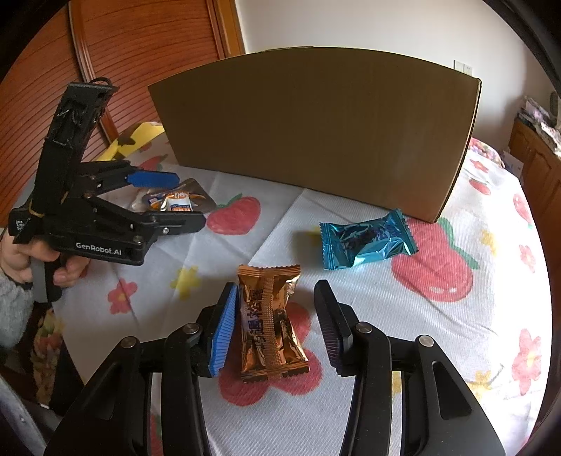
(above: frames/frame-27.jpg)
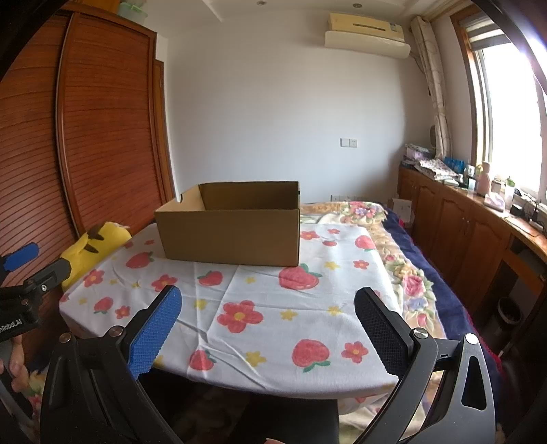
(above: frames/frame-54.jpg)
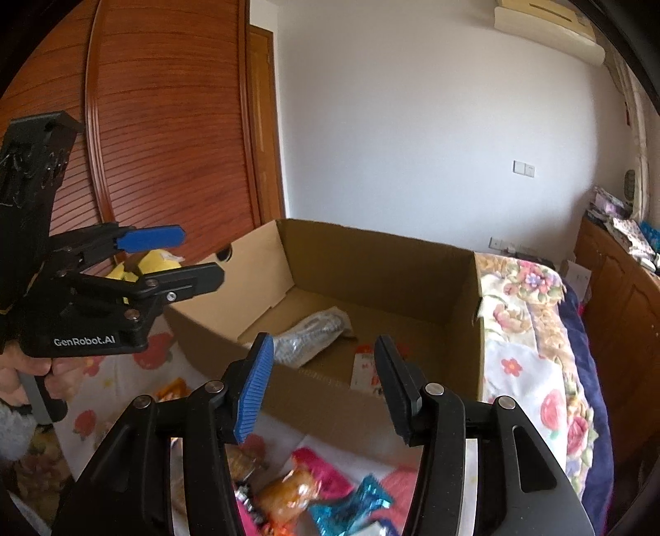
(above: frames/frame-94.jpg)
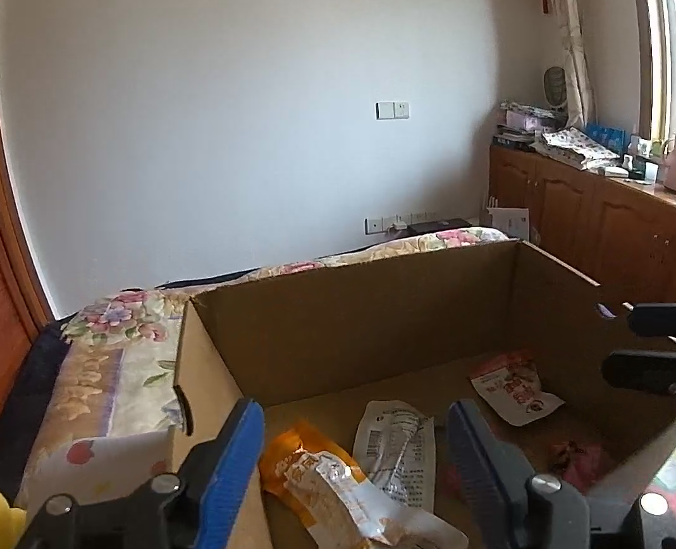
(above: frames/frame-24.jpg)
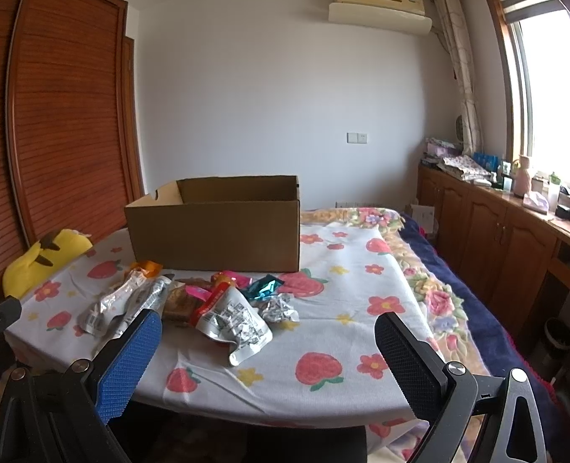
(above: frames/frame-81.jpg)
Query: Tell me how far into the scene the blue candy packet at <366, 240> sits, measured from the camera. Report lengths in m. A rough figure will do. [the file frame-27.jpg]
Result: ~0.13 metres.
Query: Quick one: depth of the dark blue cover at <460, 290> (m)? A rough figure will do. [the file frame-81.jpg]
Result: ~0.75 metres.
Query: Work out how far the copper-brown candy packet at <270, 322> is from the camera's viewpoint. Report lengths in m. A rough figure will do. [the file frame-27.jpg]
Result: ~0.10 metres.
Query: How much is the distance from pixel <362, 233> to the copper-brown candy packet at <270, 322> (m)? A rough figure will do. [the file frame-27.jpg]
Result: ~0.08 metres.
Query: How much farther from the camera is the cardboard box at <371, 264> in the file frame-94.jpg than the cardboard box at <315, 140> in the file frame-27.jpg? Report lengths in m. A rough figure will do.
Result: 0.21 metres.
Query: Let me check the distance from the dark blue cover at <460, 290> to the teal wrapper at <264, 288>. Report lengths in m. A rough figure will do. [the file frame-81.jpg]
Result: ~0.77 metres.
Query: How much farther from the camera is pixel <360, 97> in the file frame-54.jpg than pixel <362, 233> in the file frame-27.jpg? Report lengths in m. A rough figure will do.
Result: 1.51 metres.
